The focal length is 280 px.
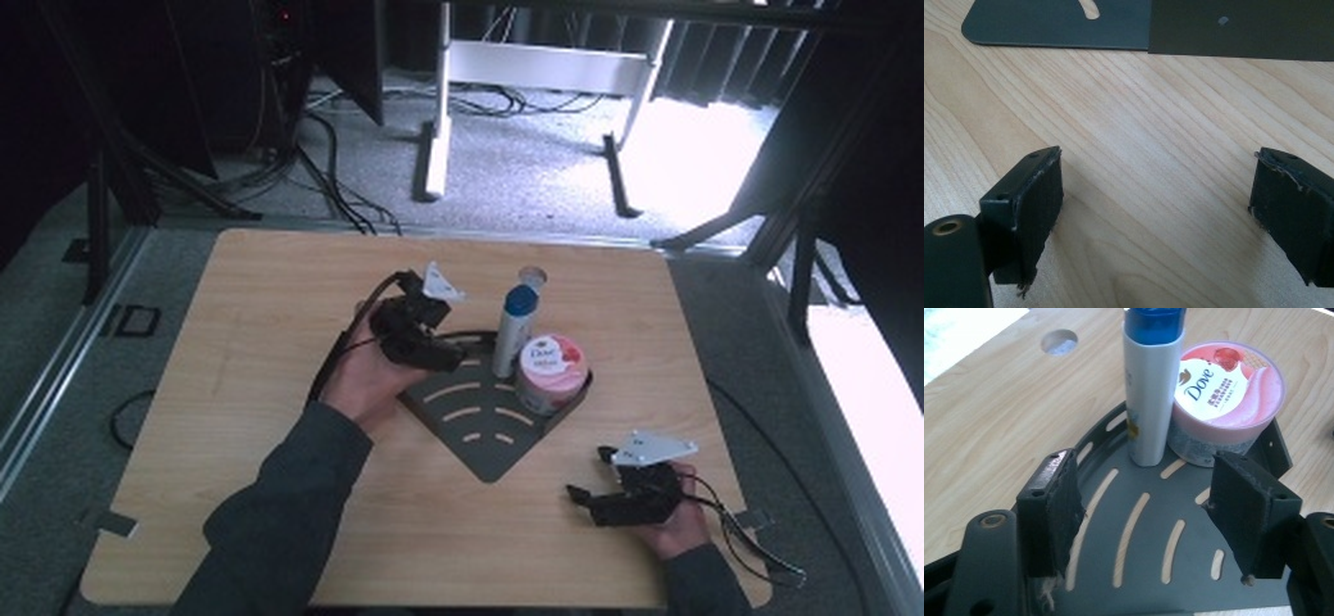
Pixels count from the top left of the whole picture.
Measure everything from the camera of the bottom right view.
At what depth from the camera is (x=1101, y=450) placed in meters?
0.28

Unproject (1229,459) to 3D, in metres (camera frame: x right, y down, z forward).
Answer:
(0.034, -0.001, 0.095)

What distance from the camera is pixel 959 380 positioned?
13.53 inches

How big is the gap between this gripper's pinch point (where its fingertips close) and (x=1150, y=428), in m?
0.11

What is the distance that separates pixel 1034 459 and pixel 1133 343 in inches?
7.13

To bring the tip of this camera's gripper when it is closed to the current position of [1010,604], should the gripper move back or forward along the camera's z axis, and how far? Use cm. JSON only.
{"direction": "back", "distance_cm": 6.8}

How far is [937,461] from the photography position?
0.29 meters

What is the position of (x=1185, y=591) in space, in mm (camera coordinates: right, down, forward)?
(46, 105, 228)

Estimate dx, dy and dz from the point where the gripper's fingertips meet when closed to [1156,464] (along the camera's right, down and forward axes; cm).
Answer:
(2.1, -0.4, 16.5)

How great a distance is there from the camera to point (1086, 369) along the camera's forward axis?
343mm

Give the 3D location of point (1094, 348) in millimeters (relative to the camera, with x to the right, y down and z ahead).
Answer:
(-44, -147, 359)

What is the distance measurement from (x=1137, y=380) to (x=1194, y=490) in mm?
133

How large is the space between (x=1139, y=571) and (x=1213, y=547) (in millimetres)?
68

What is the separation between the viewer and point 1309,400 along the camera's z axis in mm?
311

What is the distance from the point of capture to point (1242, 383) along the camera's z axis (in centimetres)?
23.1

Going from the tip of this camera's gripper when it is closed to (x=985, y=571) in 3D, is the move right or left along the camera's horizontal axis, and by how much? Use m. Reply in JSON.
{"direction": "left", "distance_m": 0.034}

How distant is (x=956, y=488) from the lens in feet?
0.91

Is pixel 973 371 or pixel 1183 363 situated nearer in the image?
pixel 1183 363

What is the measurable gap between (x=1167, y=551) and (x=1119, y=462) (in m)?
0.10

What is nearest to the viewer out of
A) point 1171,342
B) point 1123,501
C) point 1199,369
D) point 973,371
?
point 1171,342

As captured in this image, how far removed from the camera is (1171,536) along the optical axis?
0.812 feet

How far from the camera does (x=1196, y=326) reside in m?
0.37

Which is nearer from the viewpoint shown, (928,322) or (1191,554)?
(1191,554)

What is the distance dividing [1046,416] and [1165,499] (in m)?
0.16

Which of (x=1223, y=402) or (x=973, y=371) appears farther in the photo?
(x=973, y=371)

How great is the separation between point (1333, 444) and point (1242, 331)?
17.9 centimetres

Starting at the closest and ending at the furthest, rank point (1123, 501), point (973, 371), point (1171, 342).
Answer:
point (1171, 342)
point (1123, 501)
point (973, 371)
